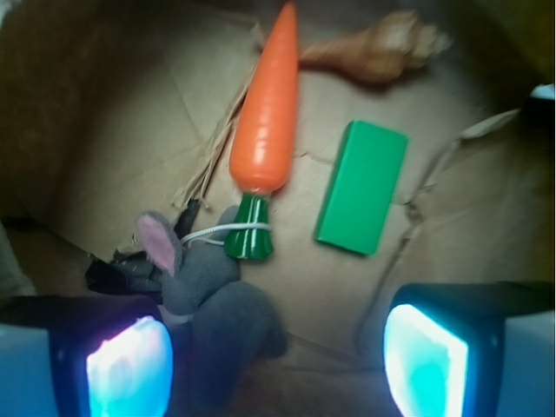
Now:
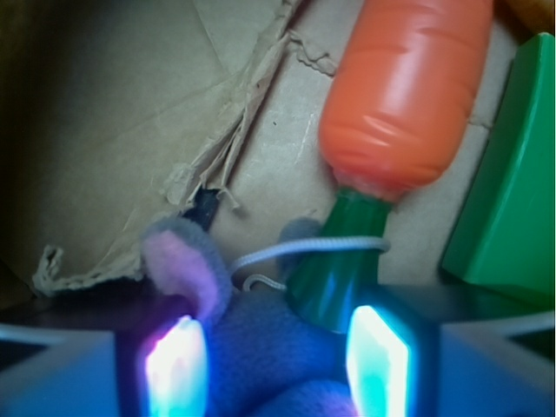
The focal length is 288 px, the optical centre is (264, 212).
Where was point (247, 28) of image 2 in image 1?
[212, 116]
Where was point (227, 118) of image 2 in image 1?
[202, 164]
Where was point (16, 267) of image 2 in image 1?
[81, 247]
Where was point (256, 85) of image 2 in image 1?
[216, 147]
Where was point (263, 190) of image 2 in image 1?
[222, 199]
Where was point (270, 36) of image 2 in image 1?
[223, 123]
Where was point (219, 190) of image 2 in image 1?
[199, 200]
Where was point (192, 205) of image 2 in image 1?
[186, 207]
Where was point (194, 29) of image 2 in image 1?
[184, 115]
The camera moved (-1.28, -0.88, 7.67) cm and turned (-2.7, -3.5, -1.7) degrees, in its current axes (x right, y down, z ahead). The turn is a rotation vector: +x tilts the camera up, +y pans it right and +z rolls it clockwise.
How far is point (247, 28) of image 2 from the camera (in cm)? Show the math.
In image 1: (212, 116)
Lens distortion: too large to triangulate
Estimated depth ≈ 7.9 cm
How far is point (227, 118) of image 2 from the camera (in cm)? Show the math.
In image 1: (202, 164)
Lens distortion: small
Corrected for the turn = (202, 164) rotated by (2.7, 3.5, 1.7) degrees = (221, 149)
Shift in y = 149 − 118 = 31 px
Pixels from centre = 149 − 212 = -63 px
Depth = (focal length × move down − pixels from centre × move ahead) / shift = (288 × (-0.88) − (-63) × 7.67) / 31 = (-253.44 − (-483.21)) / 31 = 229.77 / 31 = 7.4 cm
